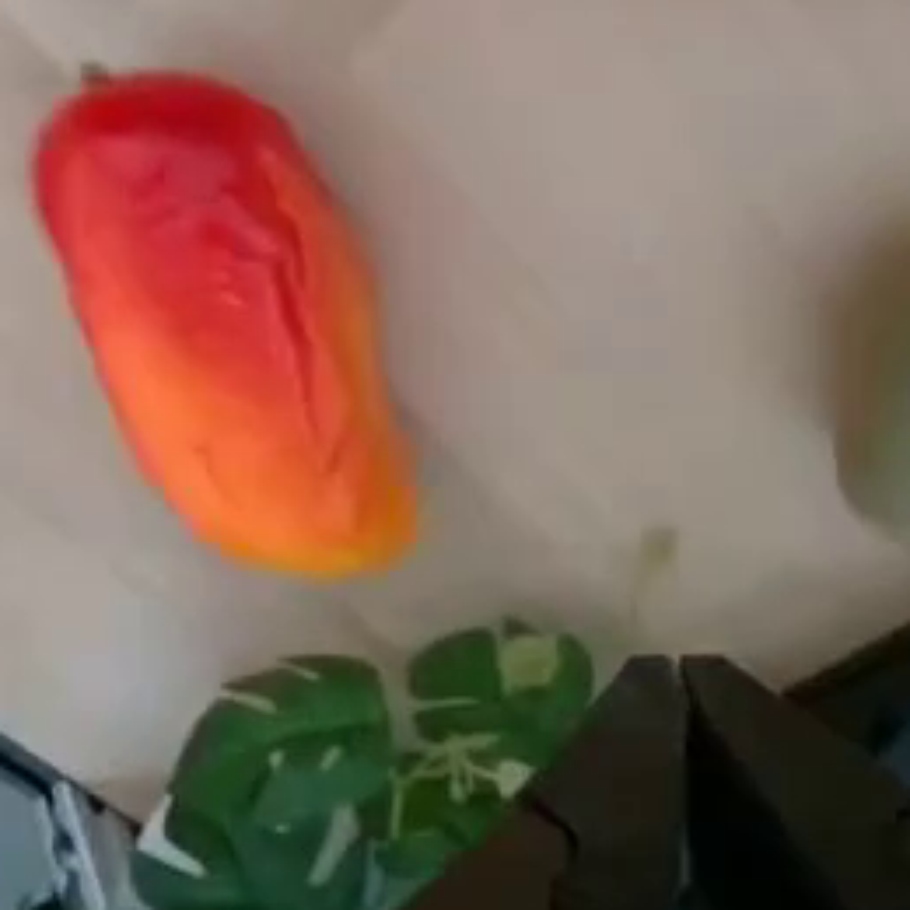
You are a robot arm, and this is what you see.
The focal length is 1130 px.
**What distance is the long red-orange fruit at <218, 274> from the camera at in cm?**
21.5 centimetres

**the long red-orange fruit at <218, 274>, width
Give it in cm.**
5.8 centimetres

**How long is the long red-orange fruit at <218, 274> from one end to the other in cm?**
11.1 centimetres

